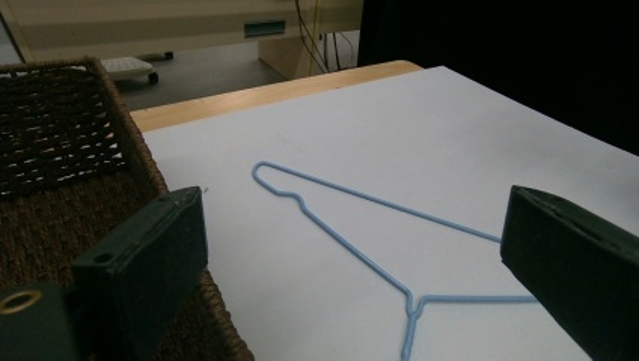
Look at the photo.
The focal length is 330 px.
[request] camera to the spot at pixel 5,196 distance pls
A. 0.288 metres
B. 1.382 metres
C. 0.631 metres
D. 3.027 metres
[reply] A
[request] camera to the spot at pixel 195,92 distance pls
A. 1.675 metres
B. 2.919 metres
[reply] A
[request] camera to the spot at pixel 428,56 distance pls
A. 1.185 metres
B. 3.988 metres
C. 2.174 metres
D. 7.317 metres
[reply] A
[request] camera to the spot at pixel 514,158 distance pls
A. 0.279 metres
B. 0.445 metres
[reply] B
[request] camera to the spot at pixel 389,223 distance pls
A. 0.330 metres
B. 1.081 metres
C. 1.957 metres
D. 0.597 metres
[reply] A
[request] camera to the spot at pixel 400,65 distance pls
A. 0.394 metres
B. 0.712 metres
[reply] B
